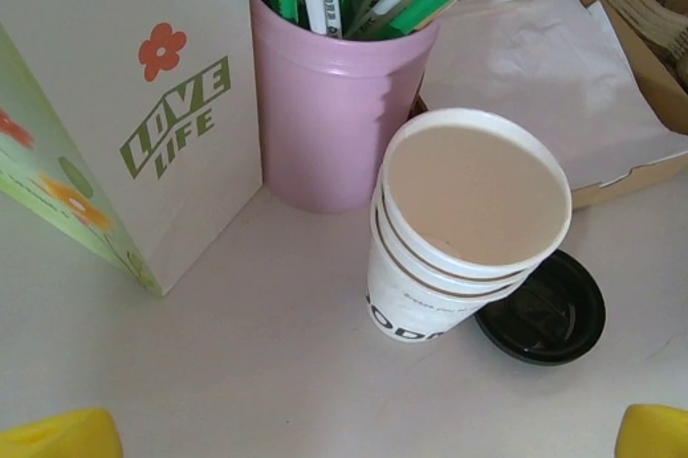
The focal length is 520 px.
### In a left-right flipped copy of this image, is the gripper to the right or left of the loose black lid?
Right.

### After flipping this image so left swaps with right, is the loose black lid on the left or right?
Left.

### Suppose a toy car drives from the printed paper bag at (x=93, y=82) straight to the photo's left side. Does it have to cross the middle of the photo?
No.

